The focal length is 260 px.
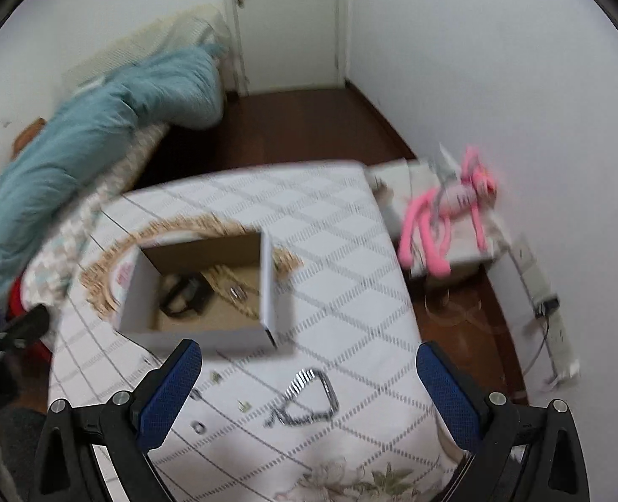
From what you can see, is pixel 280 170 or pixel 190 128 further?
pixel 190 128

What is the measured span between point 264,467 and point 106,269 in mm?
398

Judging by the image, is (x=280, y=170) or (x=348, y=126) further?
(x=348, y=126)

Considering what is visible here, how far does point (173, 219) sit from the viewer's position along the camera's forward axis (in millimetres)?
416

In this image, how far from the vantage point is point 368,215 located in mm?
403

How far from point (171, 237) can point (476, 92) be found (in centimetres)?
93.1

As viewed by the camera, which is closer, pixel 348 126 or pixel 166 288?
pixel 166 288

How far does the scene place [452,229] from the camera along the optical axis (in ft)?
2.36

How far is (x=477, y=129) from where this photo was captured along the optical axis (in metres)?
0.65

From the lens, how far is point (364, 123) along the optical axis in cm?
155.0

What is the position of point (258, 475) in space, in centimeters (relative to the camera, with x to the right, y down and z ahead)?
(-5.3, 23.2, 19.2)

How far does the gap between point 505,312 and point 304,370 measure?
0.74 metres

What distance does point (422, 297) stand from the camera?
2.594ft

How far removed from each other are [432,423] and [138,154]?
0.93 meters

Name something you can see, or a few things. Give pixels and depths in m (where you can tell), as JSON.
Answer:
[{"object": "silver chain", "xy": [306, 399]}, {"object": "tabletop", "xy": [353, 243], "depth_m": 0.371}, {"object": "open white cardboard box", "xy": [268, 272], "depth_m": 0.262}]

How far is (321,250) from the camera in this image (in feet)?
1.20

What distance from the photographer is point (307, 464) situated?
20.1 cm

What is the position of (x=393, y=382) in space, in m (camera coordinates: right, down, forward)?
(0.095, 0.145, 0.252)
